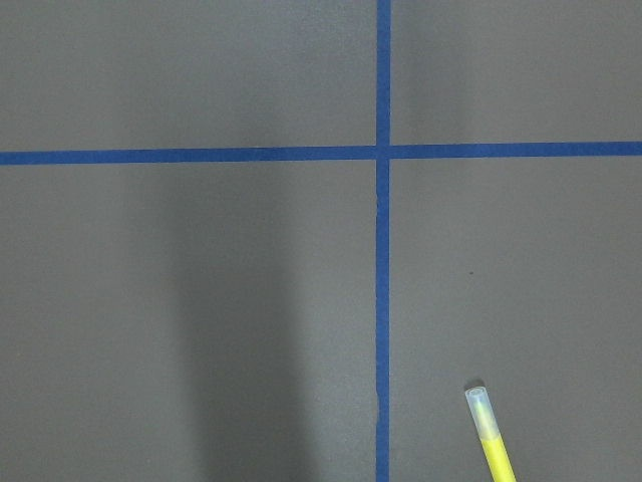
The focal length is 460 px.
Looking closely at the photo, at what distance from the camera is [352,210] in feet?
1.129

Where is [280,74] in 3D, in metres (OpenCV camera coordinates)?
(-0.030, -0.121, 0.340)

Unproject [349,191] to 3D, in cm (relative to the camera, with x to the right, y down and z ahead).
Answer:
(2.1, -3.6, 34.3)

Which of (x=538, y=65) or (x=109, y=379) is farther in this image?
(x=109, y=379)

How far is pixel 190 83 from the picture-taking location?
0.344 m

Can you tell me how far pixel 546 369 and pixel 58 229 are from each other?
0.385m

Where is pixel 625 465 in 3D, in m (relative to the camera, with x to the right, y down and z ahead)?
(0.229, 0.170, 0.346)

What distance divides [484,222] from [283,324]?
0.168 metres

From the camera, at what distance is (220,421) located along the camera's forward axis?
35.9 centimetres

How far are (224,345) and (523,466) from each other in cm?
24.5

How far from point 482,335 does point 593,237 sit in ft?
0.353

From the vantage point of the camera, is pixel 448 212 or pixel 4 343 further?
pixel 4 343

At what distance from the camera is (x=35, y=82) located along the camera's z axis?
350mm

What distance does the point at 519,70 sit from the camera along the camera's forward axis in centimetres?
33.1

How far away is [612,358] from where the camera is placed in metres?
0.342

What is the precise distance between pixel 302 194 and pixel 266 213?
3.1 centimetres

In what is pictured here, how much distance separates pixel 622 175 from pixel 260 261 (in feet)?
0.890

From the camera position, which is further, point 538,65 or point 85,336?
point 85,336

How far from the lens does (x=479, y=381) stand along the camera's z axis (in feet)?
1.141

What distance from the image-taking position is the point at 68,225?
0.356 m

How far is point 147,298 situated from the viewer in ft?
1.169
